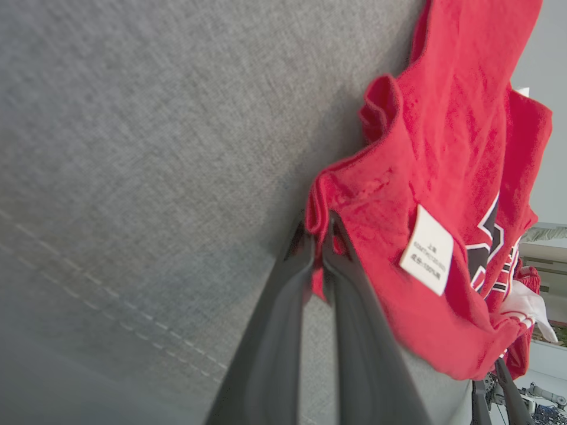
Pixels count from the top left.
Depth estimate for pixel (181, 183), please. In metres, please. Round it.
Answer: 0.08 m
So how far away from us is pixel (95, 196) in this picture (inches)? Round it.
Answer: 3 in
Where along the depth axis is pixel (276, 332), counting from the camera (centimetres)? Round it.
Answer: 6 cm
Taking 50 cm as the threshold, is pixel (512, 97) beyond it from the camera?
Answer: No
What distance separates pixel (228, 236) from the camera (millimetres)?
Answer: 91 mm
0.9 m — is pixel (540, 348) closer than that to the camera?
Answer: No
